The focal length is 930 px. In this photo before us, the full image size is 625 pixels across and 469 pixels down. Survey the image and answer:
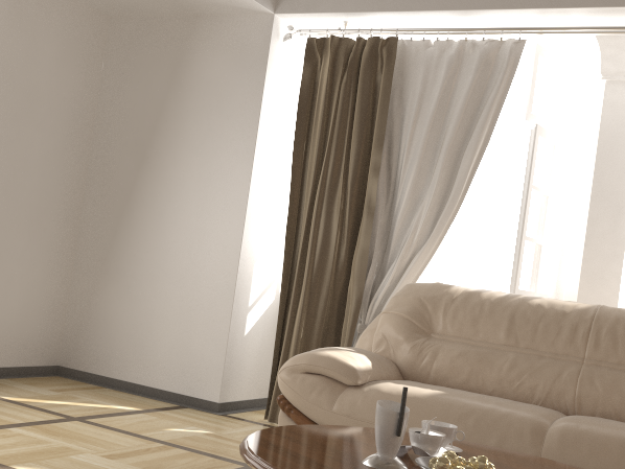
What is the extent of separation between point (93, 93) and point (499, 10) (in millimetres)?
2532

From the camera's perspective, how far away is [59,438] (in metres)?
3.91

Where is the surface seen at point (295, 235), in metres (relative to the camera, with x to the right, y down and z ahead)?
(-0.10, 0.01, 5.28)

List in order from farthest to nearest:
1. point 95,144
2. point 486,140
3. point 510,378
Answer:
1. point 95,144
2. point 486,140
3. point 510,378

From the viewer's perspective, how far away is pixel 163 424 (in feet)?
15.1

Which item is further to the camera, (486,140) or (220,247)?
(220,247)

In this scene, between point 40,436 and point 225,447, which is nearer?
point 40,436

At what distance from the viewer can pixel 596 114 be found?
539 centimetres

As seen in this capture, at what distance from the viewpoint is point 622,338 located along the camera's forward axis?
380 cm

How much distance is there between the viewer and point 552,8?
4642mm

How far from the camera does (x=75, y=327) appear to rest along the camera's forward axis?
570cm

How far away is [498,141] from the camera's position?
572 centimetres

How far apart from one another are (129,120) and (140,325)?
1.27 metres

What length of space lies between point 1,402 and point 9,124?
1.60 m

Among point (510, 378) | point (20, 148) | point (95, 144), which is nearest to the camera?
point (510, 378)

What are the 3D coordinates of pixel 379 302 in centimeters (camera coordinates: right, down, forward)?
(36, 37, 506)

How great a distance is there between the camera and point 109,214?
568 centimetres

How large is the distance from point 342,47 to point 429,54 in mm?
487

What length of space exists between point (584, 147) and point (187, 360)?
2.56 meters

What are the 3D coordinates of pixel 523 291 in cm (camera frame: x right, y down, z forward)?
(110, 30, 500)

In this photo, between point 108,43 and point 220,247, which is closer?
point 220,247

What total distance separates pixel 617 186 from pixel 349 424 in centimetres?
222

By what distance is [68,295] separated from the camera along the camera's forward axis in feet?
18.9
